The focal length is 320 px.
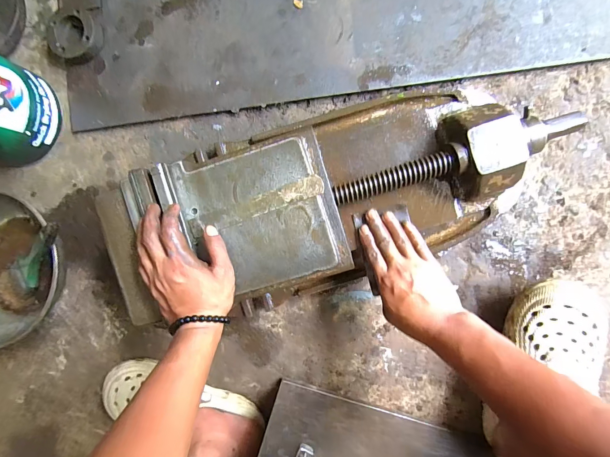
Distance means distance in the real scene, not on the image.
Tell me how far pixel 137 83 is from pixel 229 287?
38.7cm

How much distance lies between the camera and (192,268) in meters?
0.340

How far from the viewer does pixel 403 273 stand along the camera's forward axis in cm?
37.8

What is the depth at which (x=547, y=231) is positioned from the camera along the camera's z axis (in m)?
0.485

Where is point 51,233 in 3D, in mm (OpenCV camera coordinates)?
(-361, 7, 452)

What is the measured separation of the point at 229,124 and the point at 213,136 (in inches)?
1.32

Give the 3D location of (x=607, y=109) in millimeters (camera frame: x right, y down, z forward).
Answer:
(450, -177, 472)

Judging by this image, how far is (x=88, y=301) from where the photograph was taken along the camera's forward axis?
1.832 feet

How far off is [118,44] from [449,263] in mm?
634

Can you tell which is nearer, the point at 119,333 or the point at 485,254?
the point at 485,254

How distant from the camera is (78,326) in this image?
563mm

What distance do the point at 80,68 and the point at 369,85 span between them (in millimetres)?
470

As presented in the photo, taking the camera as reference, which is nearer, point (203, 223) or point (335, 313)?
point (203, 223)

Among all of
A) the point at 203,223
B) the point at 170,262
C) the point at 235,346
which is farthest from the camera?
the point at 235,346

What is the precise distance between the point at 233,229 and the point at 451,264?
1.109 feet

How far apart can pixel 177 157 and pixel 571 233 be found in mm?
626

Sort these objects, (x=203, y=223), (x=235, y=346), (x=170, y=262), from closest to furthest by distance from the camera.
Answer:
1. (x=170, y=262)
2. (x=203, y=223)
3. (x=235, y=346)

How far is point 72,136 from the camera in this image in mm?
542

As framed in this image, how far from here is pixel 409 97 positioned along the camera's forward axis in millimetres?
459

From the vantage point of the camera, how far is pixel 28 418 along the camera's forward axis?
1.957 ft

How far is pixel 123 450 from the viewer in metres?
0.226

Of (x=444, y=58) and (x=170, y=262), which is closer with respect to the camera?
(x=170, y=262)

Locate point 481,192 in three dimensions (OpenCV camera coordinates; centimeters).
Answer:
(21.0, -4.3, 37.9)
